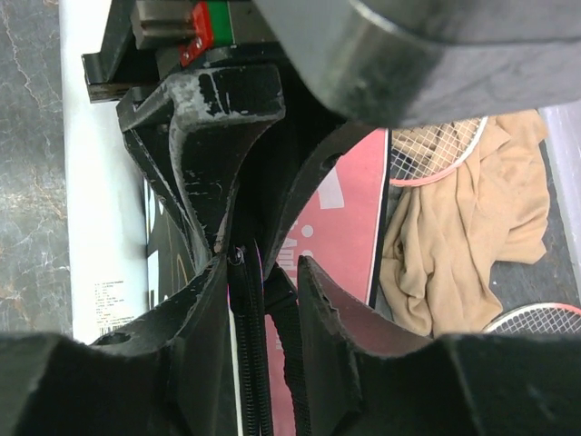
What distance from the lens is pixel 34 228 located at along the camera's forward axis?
351mm

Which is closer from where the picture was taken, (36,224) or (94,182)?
(94,182)

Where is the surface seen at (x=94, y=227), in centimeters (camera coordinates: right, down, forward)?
(-16.6, 0.8, 32.2)

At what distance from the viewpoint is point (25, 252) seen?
1.136ft

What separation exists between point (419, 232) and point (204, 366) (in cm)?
36.0

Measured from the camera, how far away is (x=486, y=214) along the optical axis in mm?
442

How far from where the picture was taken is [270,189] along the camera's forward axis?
0.458ft

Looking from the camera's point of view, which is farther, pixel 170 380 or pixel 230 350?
pixel 230 350

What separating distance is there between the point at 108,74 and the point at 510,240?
0.47m

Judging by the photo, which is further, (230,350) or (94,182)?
(94,182)

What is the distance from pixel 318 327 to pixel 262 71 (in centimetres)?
5.7

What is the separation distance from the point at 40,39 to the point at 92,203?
0.20 metres

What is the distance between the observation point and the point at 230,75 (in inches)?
2.89

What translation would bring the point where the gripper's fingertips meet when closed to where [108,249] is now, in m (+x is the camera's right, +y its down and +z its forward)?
(-0.141, 0.009, 0.168)

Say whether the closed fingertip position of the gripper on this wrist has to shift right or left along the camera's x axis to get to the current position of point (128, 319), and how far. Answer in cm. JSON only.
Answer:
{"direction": "left", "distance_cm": 12.0}

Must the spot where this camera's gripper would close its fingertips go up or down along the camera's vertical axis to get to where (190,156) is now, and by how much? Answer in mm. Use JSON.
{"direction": "up", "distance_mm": 32}

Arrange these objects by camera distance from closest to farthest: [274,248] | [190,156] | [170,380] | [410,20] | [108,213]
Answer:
[410,20] → [170,380] → [190,156] → [274,248] → [108,213]

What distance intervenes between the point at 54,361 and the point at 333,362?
5.1 centimetres

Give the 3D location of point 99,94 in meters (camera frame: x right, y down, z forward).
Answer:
(-0.068, -0.044, 0.136)

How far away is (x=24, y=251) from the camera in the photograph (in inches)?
13.63

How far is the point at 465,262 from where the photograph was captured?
1.415ft

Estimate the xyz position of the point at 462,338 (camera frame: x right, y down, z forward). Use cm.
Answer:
(1.5, 1.1, 3.5)

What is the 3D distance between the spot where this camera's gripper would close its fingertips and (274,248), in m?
0.01

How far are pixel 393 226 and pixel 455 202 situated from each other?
0.234ft

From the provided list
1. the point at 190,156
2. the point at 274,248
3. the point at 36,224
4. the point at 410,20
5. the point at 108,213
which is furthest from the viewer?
the point at 36,224

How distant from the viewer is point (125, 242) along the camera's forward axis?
12.55 inches

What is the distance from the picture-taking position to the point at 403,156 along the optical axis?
1.450 ft
